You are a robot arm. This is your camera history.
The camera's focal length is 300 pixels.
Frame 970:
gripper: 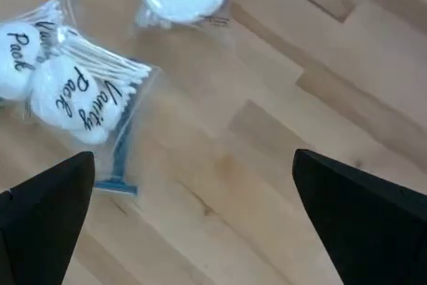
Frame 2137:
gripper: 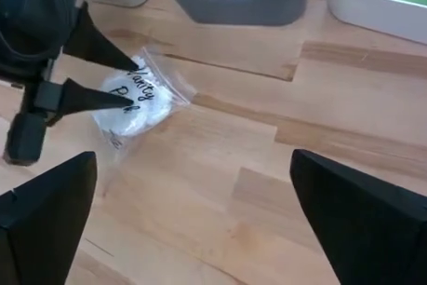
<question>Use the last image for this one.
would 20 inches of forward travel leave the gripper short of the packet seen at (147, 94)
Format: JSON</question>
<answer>{"answer": false}</answer>
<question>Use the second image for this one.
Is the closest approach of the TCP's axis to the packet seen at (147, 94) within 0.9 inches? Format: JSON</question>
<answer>{"answer": false}</answer>
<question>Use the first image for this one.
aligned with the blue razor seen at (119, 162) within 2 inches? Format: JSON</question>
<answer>{"answer": false}</answer>
